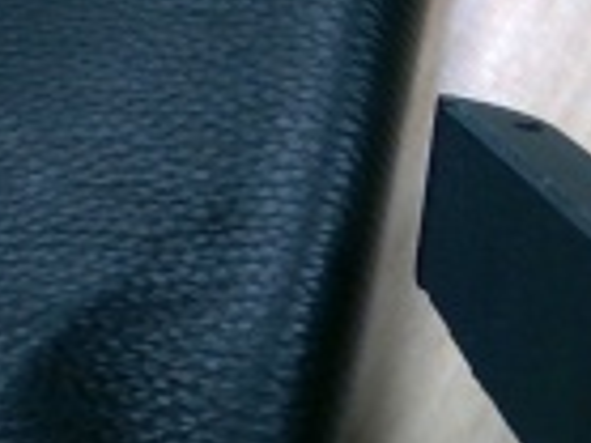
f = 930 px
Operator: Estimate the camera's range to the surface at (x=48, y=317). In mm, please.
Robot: 122 millimeters
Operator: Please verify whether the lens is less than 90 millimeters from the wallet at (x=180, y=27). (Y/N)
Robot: N
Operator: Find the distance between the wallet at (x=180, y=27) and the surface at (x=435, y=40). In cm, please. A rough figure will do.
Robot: 4 centimeters
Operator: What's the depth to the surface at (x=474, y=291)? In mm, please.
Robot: 96 millimeters
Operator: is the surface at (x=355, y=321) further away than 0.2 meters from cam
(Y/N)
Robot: N
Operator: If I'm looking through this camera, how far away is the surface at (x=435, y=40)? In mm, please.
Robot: 158 millimeters
